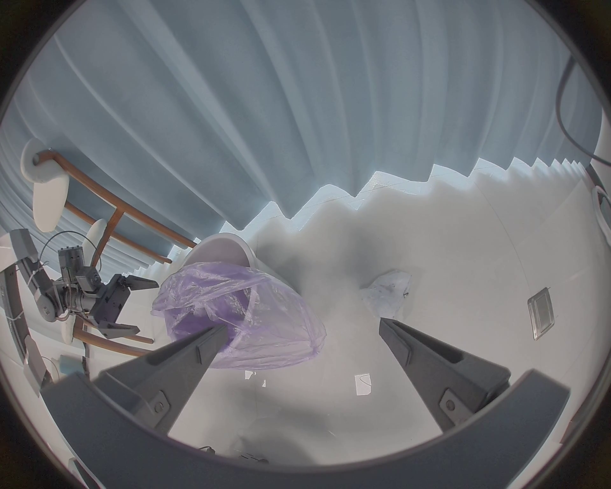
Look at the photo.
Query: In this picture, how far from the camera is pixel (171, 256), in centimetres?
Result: 75.0
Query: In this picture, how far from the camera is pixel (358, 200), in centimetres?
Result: 52.0
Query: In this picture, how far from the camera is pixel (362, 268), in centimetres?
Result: 41.7
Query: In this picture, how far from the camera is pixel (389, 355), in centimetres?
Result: 30.0
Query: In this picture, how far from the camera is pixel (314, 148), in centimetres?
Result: 41.8
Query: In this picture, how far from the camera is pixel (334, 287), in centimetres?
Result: 42.1
